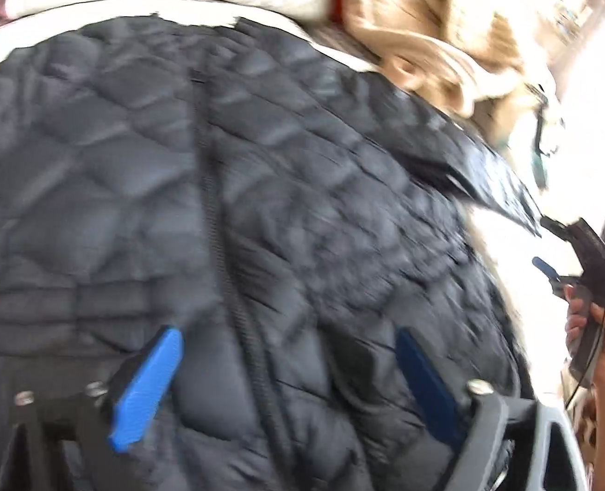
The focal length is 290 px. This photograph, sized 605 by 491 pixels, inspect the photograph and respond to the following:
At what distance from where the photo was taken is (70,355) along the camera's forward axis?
11.4 cm

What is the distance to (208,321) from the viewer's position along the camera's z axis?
16.7cm

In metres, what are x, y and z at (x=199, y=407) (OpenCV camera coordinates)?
(-0.058, 0.092, 0.136)

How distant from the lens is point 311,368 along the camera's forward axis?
0.181m

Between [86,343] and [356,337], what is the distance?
18.7 centimetres

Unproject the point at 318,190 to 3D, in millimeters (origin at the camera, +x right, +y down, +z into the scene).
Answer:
(16, -52, 270)

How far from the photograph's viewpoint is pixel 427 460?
16.2cm

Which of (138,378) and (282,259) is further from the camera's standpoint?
(282,259)

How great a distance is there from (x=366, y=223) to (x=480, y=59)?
2.067 feet

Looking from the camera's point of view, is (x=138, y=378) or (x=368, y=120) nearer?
(x=138, y=378)

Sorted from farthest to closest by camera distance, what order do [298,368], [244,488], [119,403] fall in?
[298,368] → [244,488] → [119,403]

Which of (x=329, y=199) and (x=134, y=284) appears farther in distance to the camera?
(x=329, y=199)

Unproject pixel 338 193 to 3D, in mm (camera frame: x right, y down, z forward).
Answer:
(35, -51, 280)

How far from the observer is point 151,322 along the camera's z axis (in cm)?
15.0

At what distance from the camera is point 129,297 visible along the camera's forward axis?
0.151m

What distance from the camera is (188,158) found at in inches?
8.78

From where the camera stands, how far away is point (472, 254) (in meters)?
0.345

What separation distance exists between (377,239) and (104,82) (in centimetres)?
33.1

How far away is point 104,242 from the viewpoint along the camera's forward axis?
15.7 centimetres

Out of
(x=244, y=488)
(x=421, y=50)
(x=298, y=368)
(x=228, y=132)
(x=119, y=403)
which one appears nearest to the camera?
(x=119, y=403)

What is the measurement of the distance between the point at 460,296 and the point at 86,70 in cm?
49.3

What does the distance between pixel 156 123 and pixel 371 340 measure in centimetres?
26.7

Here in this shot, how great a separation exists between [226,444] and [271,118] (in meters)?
0.304
